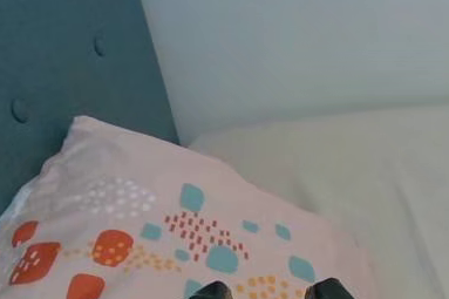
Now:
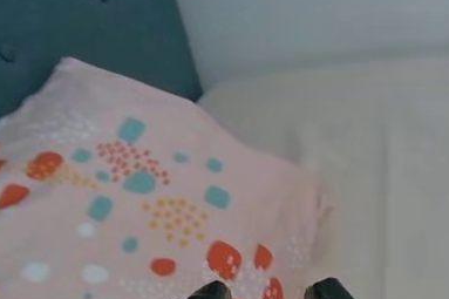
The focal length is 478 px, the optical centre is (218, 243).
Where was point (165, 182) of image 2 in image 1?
[246, 256]
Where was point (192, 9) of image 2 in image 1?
[174, 61]
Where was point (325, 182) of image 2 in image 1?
[357, 236]
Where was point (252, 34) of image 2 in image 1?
[237, 86]
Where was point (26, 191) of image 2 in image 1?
[101, 282]
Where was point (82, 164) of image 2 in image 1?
[156, 243]
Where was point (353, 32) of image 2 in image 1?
[337, 83]
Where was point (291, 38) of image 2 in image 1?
[276, 89]
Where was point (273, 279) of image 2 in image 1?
out of view
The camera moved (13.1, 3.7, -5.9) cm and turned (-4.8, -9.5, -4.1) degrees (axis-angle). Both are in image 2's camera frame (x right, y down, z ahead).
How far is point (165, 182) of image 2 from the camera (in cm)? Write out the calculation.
Same point in image 1: (246, 256)
Lens distortion: small
With the camera's turn undone = (246, 256) rotated by (4.8, 9.5, 4.1) degrees = (328, 221)
Shift in x = 328 - 165 = 163 px
Pixels from centre = 328 - 218 = 110 px
Depth = (focal length * move right - pixels from centre * move ahead) / shift = (478 * 13.1 - 110 * (-5.9)) / 163 = (6261.8 - (-649)) / 163 = 6910.8 / 163 = 42.4 cm
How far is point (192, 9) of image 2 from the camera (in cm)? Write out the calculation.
Same point in image 1: (174, 61)
Lens distortion: small
With the camera's turn undone = (174, 61) rotated by (4.8, 9.5, 4.1) degrees = (268, 13)
Shift in x = 268 - 192 = 76 px
Pixels from centre = 268 - 218 = 50 px
Depth = (focal length * move right - pixels from centre * move ahead) / shift = (478 * 13.1 - 50 * (-5.9)) / 76 = (6261.8 - (-295)) / 76 = 6556.8 / 76 = 86.3 cm
